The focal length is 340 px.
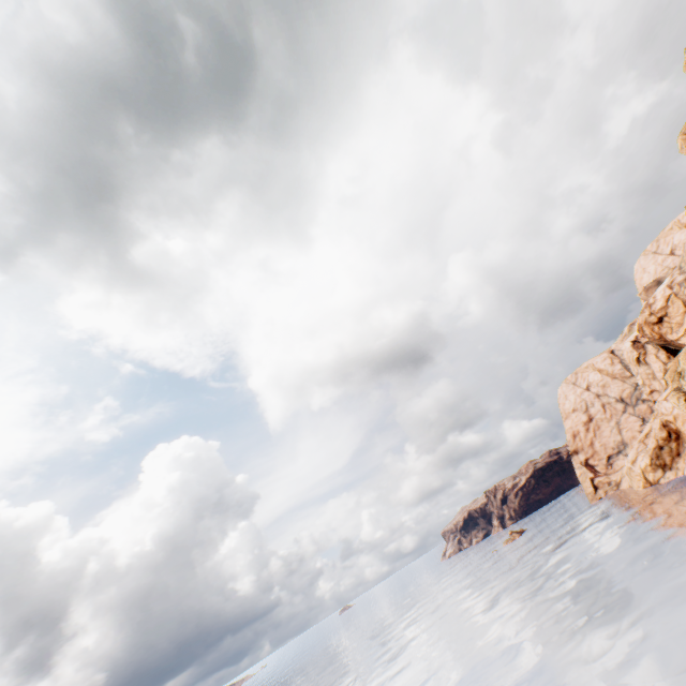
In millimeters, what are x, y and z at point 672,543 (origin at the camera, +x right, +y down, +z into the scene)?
(33873, 20654, 35250)

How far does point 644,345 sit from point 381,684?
79.8 m

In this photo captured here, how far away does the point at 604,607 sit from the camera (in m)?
31.6

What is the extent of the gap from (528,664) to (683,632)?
1350 centimetres

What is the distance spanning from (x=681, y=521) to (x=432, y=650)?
3696cm

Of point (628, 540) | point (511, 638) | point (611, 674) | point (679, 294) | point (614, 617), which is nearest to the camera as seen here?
point (611, 674)

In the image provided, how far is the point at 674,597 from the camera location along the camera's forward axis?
86.4ft

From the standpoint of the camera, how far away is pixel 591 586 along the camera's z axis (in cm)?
3747

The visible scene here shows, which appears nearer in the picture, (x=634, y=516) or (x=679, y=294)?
(x=634, y=516)

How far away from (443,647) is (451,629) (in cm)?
676

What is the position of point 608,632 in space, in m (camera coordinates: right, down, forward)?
(21.08, 23.03, 27.25)

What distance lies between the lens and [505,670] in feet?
104

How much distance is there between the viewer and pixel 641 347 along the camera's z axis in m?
73.1

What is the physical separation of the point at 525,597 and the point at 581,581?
388 inches

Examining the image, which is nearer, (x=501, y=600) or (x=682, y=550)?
(x=682, y=550)

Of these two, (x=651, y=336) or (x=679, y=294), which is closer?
(x=679, y=294)

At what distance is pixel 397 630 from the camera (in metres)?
78.9

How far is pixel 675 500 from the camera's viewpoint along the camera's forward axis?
47.5 m

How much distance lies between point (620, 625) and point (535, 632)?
10.9 meters

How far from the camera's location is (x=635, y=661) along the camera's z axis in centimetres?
2242

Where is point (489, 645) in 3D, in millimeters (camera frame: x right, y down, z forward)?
(16623, 34402, 38969)

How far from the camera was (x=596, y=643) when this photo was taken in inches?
1058

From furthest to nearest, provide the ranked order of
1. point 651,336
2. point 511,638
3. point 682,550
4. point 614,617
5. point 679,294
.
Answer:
1. point 651,336
2. point 679,294
3. point 511,638
4. point 682,550
5. point 614,617
